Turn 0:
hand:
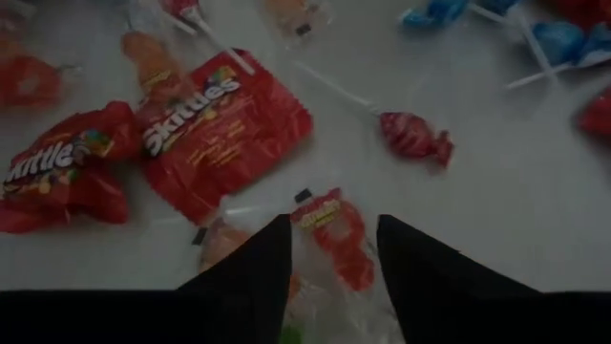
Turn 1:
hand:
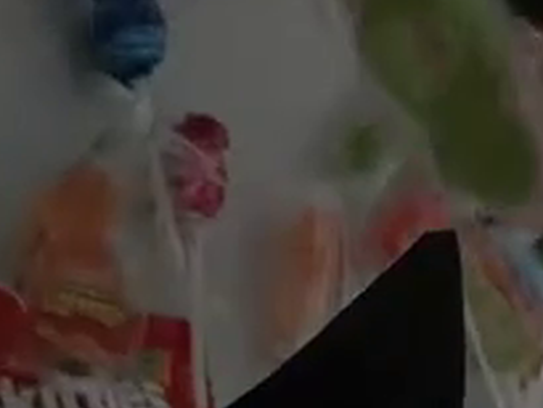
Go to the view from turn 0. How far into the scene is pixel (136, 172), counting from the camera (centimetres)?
15.6

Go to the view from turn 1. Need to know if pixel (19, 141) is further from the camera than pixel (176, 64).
nope

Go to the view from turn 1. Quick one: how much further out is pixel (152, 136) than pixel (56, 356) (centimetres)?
4.1

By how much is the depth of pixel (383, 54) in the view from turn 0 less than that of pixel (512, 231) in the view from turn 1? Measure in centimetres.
22.8

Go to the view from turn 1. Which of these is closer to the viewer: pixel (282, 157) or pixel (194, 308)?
pixel (194, 308)

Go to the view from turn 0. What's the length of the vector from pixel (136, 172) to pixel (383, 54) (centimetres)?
14.8

